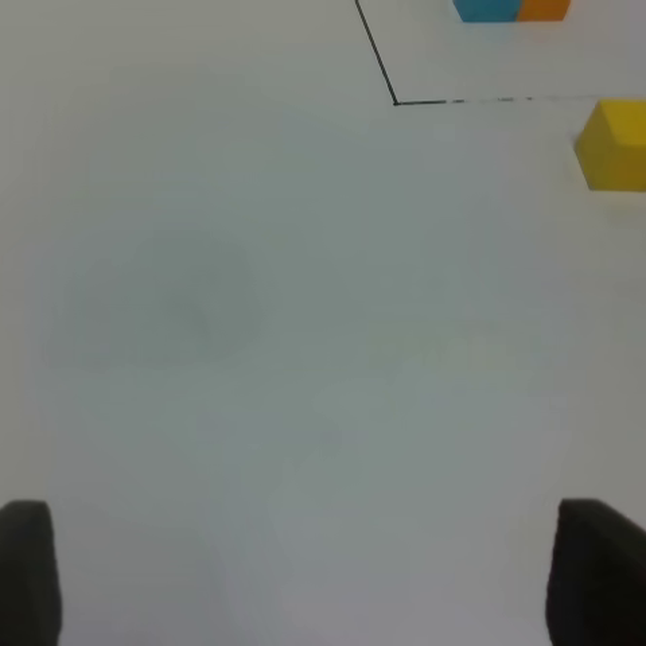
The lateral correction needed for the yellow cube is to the right.
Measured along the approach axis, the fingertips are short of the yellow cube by 38 centimeters.
